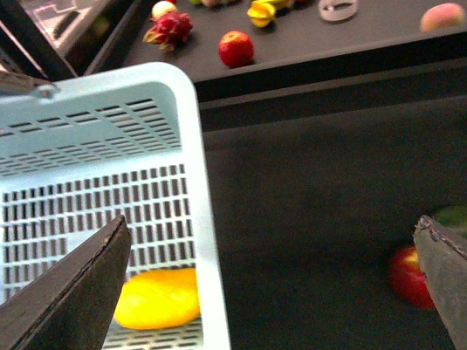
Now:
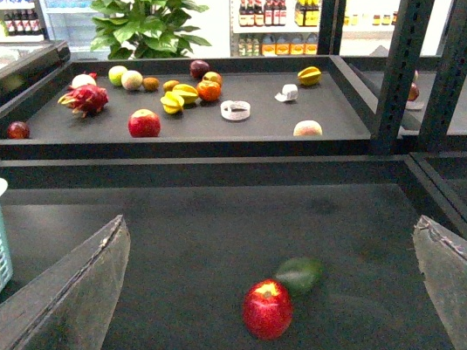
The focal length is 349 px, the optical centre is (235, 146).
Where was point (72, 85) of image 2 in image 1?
[153, 17]
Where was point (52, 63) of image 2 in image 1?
out of view
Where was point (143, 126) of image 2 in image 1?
[235, 52]
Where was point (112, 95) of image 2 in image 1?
[194, 17]
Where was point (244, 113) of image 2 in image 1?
[350, 9]
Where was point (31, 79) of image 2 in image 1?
[115, 18]
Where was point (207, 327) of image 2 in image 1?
[345, 291]
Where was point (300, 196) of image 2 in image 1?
[441, 115]
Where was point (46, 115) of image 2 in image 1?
[137, 56]
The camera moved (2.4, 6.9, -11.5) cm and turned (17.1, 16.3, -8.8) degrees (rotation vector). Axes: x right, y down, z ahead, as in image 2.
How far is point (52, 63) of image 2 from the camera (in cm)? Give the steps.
In image 1: out of view, so can't triangulate
Depth ≈ 146.8 cm
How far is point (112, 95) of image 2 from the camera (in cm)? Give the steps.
In image 1: (194, 17)
Lens distortion: small
Without the rotation = (194, 17) rotated by (-17.1, -16.3, 8.8) degrees = (106, 110)
Disparity in y = 110 − 95 = 15 px
Pixels from centre = 110 − 146 = -36 px
Depth = (focal length × move down − pixels from centre × move ahead) ÷ disparity = (349 × 6.9 − (-36) × (-11.5)) ÷ 15 = (2408.1 − 414) ÷ 15 = 1994.1 ÷ 15 = 132.9 cm
